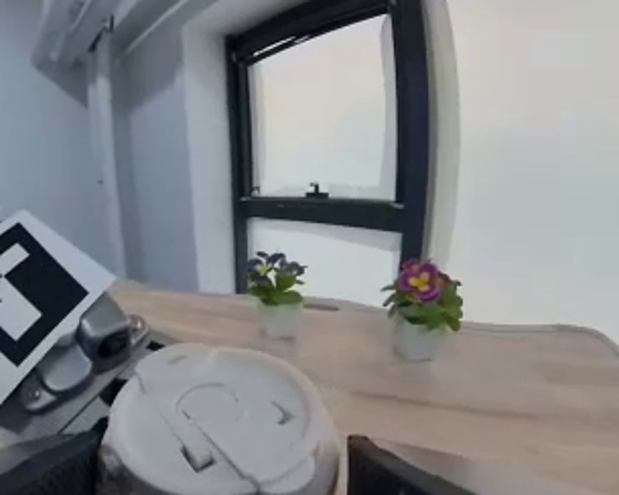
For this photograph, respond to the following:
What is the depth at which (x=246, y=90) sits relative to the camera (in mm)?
1482

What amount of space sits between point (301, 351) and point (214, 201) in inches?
47.27

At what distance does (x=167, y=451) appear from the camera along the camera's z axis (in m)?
0.06

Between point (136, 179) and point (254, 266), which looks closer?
point (254, 266)

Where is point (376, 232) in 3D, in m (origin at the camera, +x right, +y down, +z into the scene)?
(0.262, -0.061, 1.245)

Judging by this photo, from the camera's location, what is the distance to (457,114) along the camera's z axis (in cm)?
103.5

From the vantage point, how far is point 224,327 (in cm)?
56.1

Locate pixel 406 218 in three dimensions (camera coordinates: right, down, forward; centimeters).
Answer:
(34.3, -10.5, 111.9)

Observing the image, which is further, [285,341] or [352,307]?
[352,307]

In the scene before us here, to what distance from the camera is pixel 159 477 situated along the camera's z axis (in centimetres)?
5.7

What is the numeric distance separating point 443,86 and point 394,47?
20.5 centimetres

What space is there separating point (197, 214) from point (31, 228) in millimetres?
1419

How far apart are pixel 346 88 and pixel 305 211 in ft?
1.80

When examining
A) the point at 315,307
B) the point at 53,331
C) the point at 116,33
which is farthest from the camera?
the point at 116,33

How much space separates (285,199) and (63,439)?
1452 mm

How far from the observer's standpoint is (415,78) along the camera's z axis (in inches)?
39.41

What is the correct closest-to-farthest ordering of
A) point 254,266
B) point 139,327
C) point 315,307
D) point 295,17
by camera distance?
point 139,327, point 254,266, point 315,307, point 295,17

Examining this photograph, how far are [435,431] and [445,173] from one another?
36.69 inches

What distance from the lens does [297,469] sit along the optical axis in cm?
6.9

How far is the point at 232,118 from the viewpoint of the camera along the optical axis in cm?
152.2

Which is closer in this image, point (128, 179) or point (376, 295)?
point (376, 295)

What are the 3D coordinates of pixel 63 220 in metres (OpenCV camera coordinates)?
(-1.643, -0.245, 1.656)

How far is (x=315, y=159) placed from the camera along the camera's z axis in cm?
139.0
